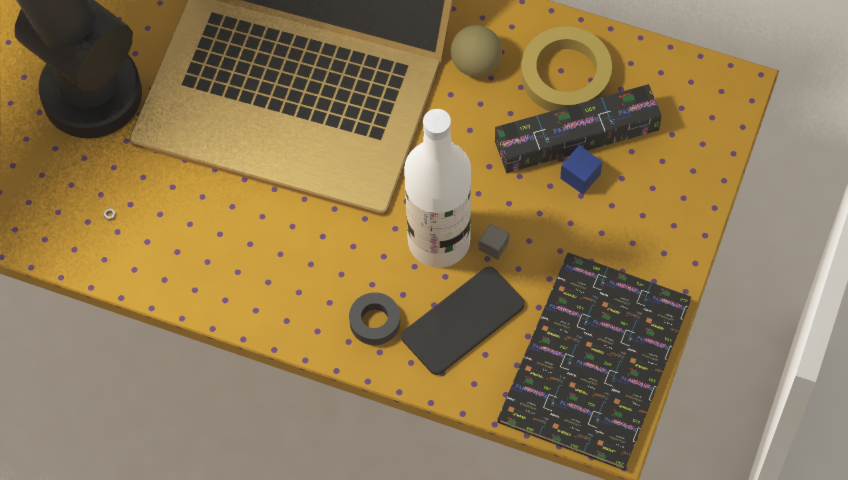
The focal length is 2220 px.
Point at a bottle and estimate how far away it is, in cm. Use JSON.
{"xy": [438, 195], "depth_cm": 251.1}
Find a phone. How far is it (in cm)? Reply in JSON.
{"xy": [462, 320], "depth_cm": 264.3}
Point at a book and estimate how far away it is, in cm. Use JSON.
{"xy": [594, 361], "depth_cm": 261.4}
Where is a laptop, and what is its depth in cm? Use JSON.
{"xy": [298, 92], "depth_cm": 277.4}
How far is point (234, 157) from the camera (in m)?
2.737
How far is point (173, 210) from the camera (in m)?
2.721
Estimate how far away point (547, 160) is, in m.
2.738
